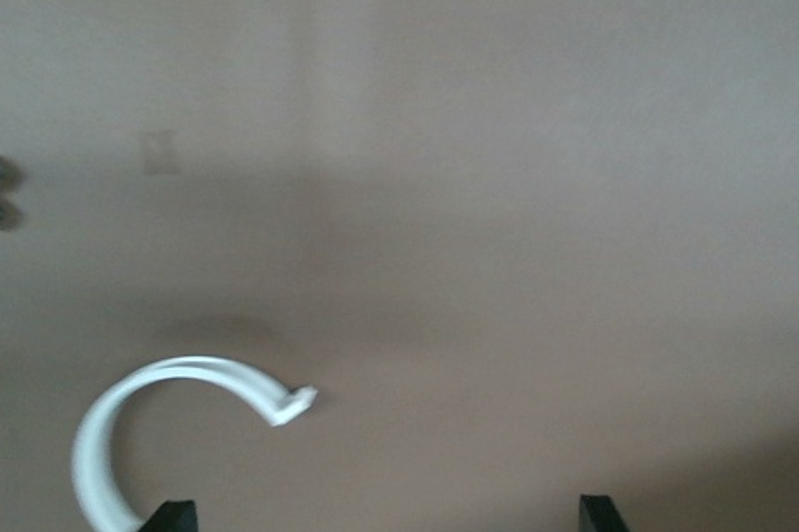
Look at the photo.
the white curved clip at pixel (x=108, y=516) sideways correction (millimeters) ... 223 left
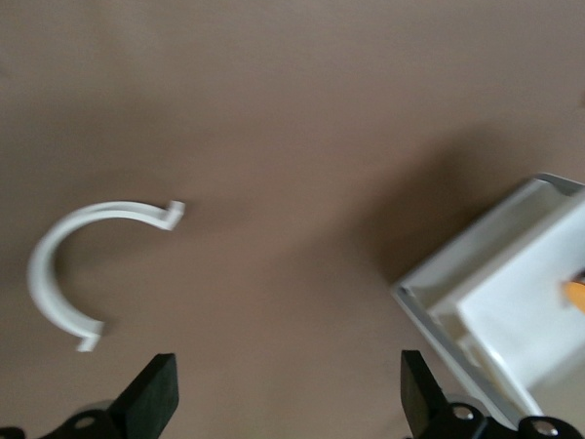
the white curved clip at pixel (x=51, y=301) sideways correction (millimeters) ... 262 left
